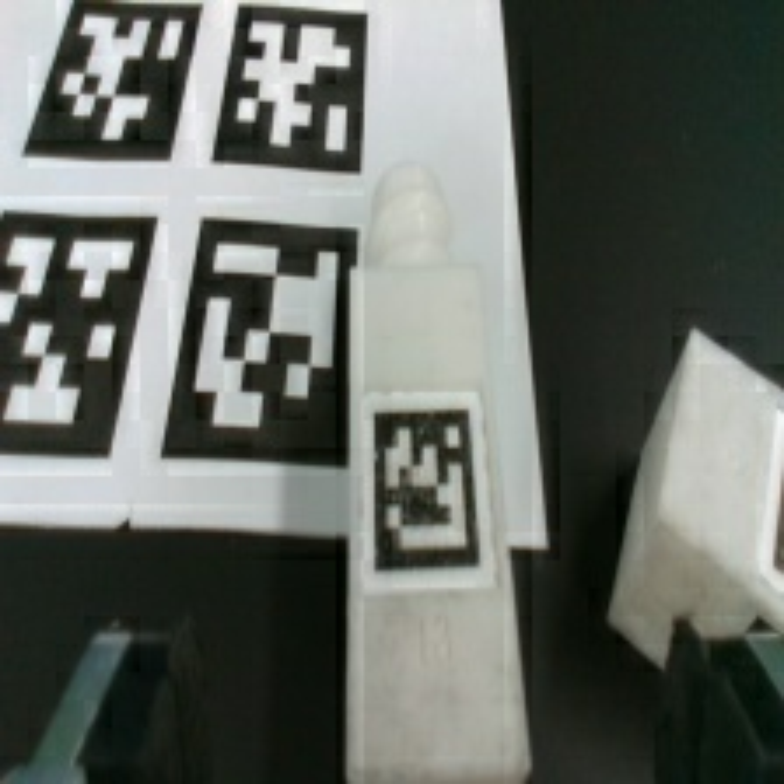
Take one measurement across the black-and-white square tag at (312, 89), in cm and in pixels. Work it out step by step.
Actual size: about 4.6 cm
Edges: (228, 82), (360, 94)
Apparent size = sqrt((360 - 228)^2 + (94 - 82)^2) = 133 px
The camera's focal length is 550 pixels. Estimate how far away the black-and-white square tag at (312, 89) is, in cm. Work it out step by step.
Distance = focal length * actual size / apparent size = 550 * 4.6 / 133 = 19.0 cm
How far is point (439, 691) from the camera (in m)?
0.094
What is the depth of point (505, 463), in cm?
14.3
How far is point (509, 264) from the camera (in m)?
0.167
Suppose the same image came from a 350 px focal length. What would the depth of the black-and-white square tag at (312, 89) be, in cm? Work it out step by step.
Distance = focal length * actual size / apparent size = 350 * 4.6 / 133 = 12.1 cm
